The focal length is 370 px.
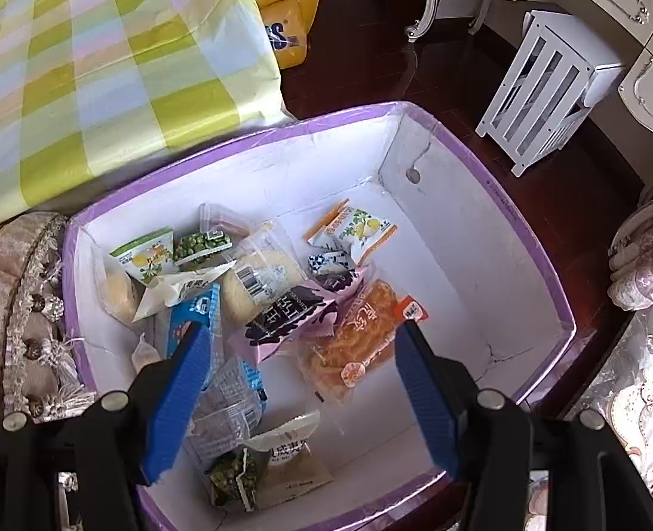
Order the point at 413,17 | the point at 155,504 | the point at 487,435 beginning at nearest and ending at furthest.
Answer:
the point at 487,435
the point at 155,504
the point at 413,17

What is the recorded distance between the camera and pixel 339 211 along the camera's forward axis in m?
0.37

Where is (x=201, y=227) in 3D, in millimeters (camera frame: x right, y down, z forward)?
(-103, -30, 289)

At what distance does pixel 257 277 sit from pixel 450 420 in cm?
23.8

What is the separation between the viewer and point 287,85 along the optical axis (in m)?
1.10

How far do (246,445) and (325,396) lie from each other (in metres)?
0.07

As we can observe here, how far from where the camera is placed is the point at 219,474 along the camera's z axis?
0.787ft

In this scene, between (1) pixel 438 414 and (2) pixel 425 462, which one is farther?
(2) pixel 425 462

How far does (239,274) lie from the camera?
0.29 m

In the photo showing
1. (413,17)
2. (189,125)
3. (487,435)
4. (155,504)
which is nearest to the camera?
(487,435)

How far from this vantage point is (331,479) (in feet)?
0.83

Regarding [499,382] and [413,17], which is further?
[413,17]

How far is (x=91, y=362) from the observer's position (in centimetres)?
19.0

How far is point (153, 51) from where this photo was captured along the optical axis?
257 millimetres

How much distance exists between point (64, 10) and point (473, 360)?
1.989ft

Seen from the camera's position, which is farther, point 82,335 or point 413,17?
point 413,17

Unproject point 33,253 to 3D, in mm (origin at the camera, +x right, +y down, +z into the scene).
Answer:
(-192, -4, 187)

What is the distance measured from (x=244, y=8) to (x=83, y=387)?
297 mm

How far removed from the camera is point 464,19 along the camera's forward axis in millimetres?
1422

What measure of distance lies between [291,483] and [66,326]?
0.20 meters

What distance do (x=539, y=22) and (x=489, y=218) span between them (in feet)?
2.79

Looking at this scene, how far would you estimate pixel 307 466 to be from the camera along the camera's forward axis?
0.846ft

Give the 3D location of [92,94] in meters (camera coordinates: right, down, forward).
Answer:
(-0.188, -0.135, 0.229)
